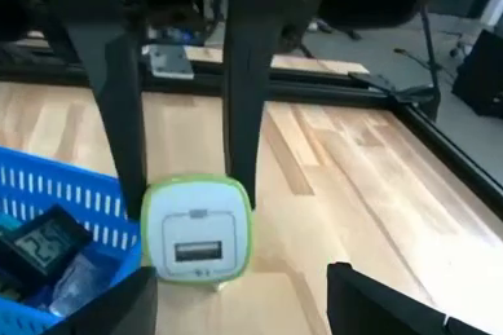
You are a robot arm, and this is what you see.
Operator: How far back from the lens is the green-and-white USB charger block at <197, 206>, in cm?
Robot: It's roughly 10.9 cm from the lens.
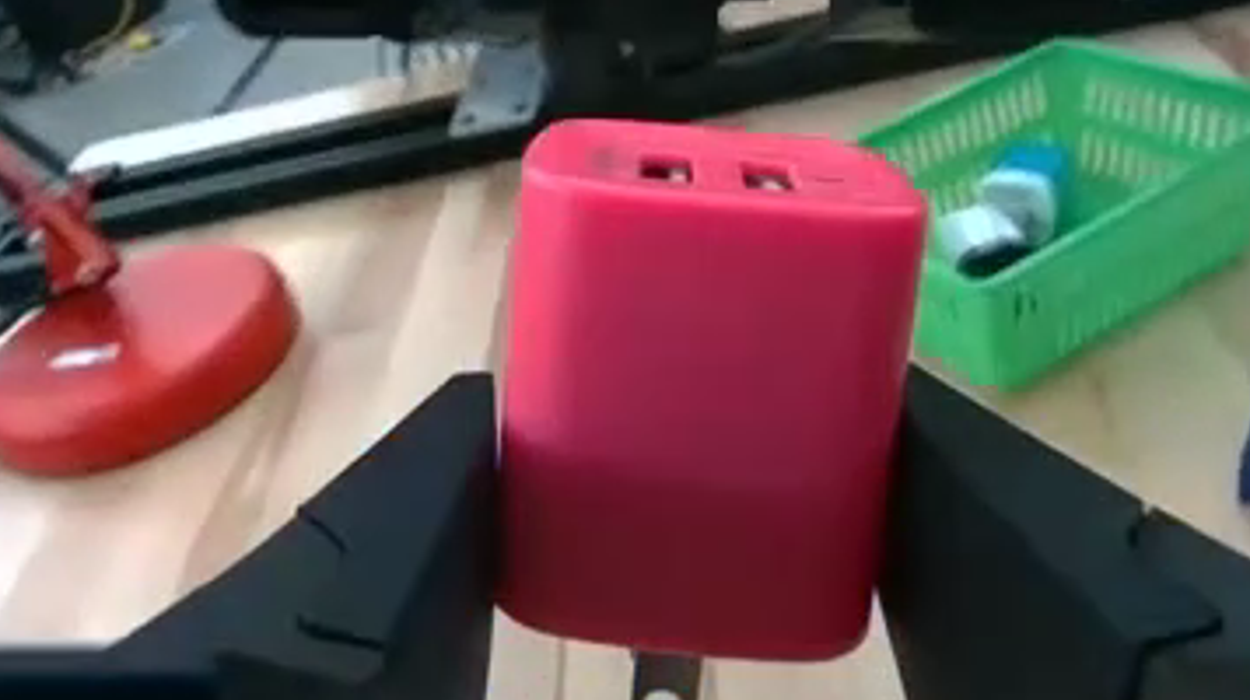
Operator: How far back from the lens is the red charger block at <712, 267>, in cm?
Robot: It's roughly 8.6 cm from the lens.
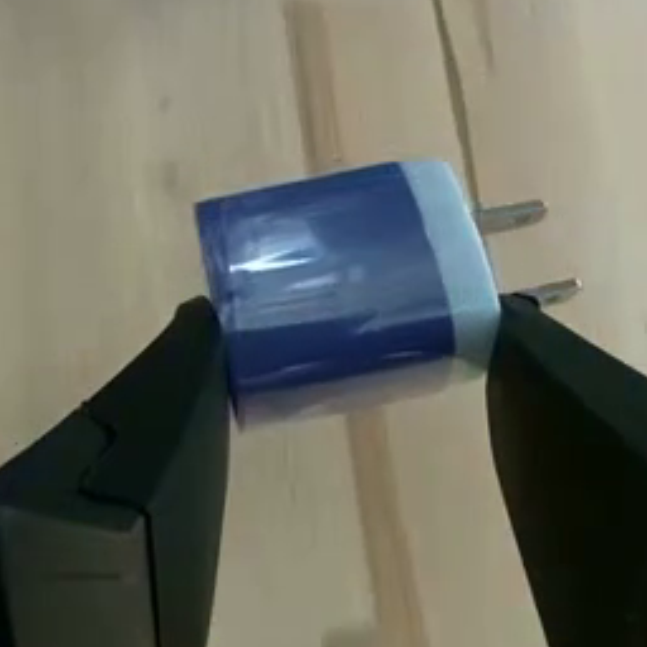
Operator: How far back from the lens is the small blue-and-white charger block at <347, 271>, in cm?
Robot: It's roughly 10.1 cm from the lens.
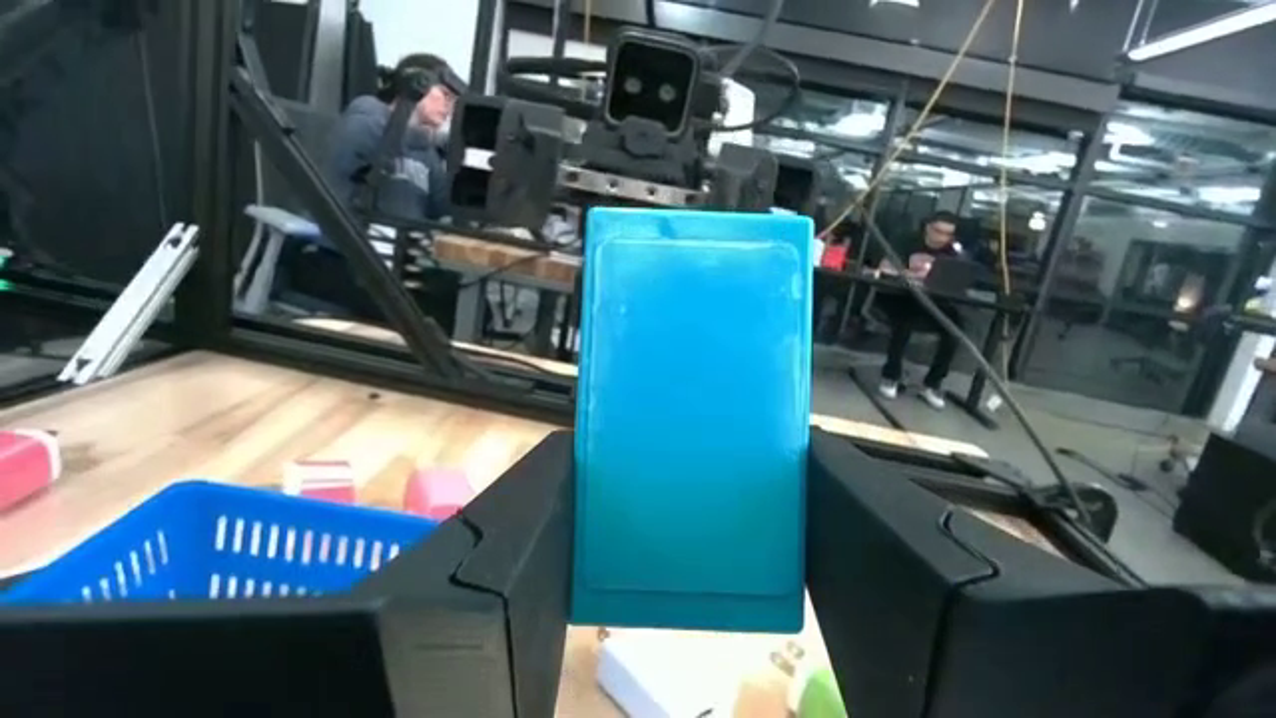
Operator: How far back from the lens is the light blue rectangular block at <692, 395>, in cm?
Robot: It's roughly 9.5 cm from the lens.
